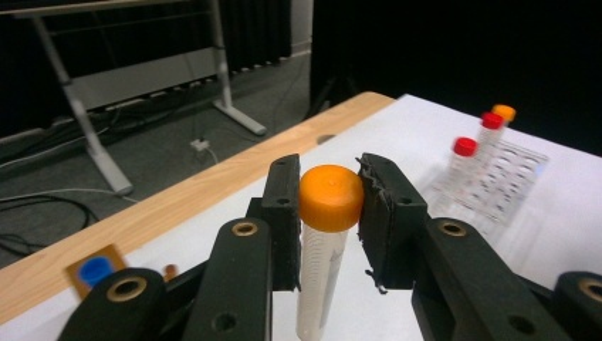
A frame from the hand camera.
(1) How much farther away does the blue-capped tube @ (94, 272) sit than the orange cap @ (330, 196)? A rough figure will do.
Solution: around 94 mm
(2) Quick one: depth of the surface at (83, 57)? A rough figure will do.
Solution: around 1584 mm
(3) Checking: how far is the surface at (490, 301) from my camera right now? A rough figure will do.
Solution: around 50 mm
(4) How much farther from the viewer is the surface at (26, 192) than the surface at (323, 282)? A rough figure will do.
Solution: around 1227 mm
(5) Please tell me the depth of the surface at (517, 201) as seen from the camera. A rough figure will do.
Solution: around 316 mm
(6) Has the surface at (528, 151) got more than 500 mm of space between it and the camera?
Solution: nope
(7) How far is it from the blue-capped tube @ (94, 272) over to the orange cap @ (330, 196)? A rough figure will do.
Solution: around 169 mm
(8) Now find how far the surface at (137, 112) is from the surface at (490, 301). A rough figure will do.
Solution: around 2172 mm
